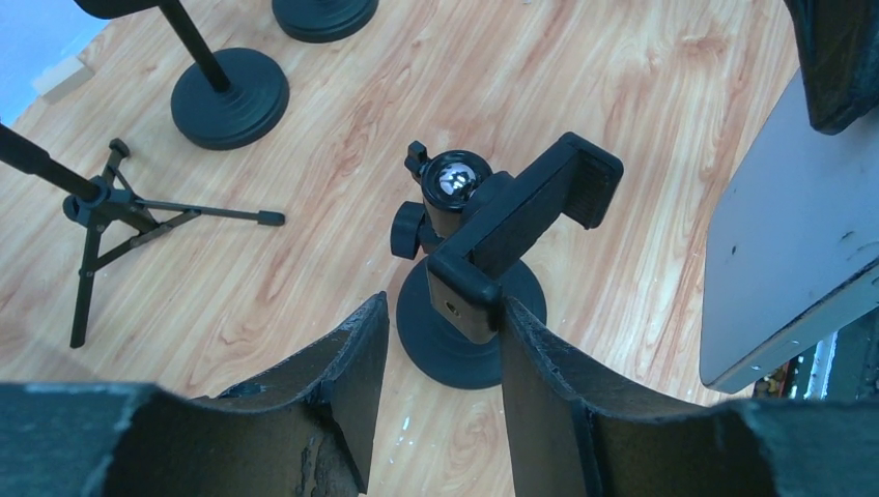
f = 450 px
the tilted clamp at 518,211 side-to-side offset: right by 2.4 cm
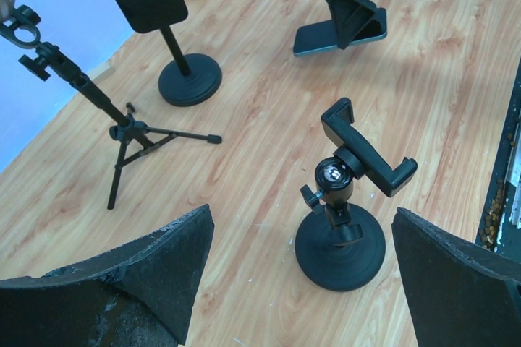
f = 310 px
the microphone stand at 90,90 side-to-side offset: left by 25.0 cm
